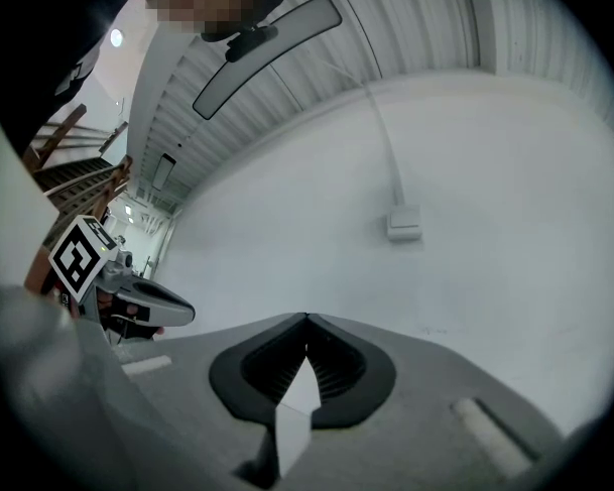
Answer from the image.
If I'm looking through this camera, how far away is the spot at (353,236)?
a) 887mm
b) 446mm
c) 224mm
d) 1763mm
b
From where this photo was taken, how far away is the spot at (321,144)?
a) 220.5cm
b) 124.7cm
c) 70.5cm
c
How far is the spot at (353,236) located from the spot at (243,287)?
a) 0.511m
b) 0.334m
a
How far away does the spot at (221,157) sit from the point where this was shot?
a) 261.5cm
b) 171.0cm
b
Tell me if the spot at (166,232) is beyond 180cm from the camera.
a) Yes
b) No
a
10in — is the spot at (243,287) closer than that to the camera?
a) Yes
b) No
b
